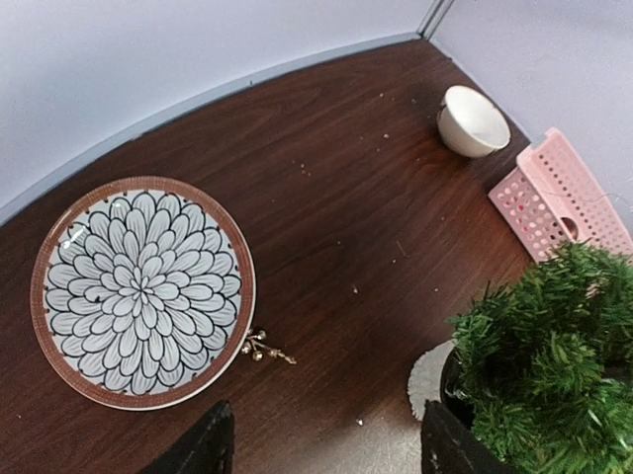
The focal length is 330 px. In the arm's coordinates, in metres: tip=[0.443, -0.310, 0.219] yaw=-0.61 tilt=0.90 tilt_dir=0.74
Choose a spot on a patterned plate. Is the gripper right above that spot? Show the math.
Patterned plate: pixel (143, 280)
Going straight down, the gripper lands at: (266, 401)
Offset right in the picture ≈ -0.122 m
Offset up in the picture ≈ 0.094 m
Picture right, in the arm's axes = (cos(yaw), sin(yaw)) = (cos(-0.61), sin(-0.61)) = (0.820, -0.573)
Picture up, in the arm's axes = (-sin(yaw), cos(yaw)) = (0.573, 0.820)
Move = offset right · picture right + offset up · picture up = -0.122 · (0.820, -0.573) + 0.094 · (0.573, 0.820) = (-0.046, 0.147) m
Goal = tip + move = (0.443, -0.310) + (-0.046, 0.147) = (0.397, -0.163) m
Length of the move = √((-0.046)² + 0.147²) = 0.154 m
Lined up (within 0.02 m)? 0.154 ≥ 0.02, so no
